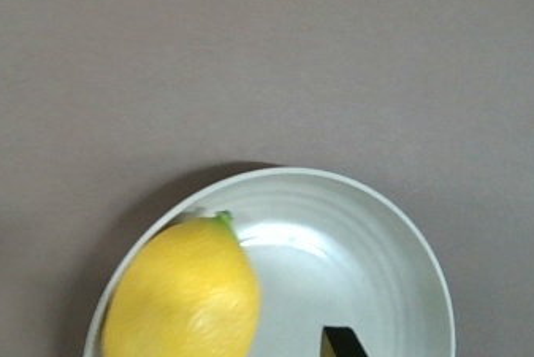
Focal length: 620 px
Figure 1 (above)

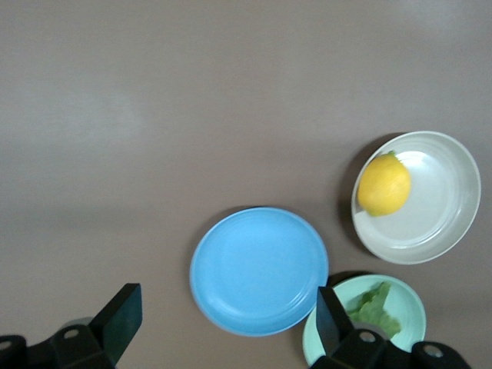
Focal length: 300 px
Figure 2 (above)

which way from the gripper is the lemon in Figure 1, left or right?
Right
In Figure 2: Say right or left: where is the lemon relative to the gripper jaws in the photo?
Right
